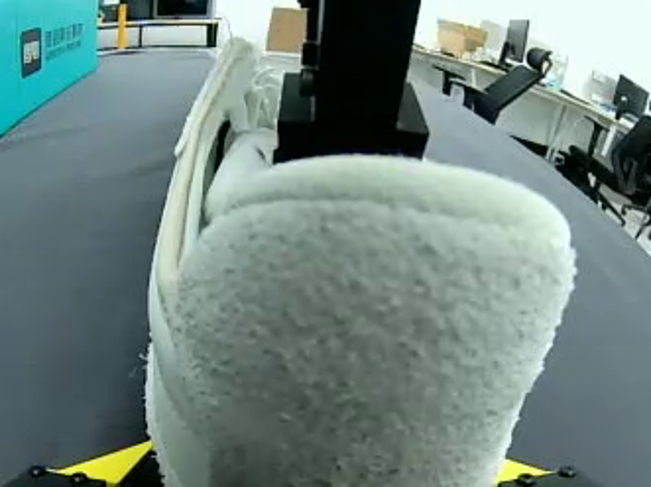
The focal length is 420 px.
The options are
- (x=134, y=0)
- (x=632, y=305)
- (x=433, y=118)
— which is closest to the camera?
(x=632, y=305)

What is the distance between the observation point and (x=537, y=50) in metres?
2.086

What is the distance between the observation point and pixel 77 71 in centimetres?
52.5

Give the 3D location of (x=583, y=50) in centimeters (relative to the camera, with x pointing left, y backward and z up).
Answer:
(-253.0, -320.3, 198.5)

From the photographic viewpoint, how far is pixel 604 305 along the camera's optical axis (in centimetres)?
24.9

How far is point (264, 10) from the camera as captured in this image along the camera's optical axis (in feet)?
8.810

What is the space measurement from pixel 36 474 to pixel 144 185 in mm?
234

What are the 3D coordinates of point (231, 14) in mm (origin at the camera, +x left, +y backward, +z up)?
(657, -2655, 1695)

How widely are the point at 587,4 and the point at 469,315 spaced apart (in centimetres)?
451.2

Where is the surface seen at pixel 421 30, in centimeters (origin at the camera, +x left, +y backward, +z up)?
(-77.3, -294.9, 171.7)

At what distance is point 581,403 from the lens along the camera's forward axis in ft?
0.549

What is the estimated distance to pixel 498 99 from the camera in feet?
7.161

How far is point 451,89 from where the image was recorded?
100.81 inches

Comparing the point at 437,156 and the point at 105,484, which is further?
the point at 437,156

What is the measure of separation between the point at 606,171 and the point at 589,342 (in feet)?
10.113

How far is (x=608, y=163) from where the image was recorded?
259.2 centimetres

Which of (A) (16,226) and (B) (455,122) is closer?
(A) (16,226)

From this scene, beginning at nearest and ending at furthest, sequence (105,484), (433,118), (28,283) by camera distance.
(105,484) → (28,283) → (433,118)

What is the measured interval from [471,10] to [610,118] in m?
1.606

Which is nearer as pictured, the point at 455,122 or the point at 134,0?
the point at 455,122

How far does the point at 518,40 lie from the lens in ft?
8.842

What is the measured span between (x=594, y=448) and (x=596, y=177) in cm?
325.6

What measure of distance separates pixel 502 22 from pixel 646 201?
195.8cm
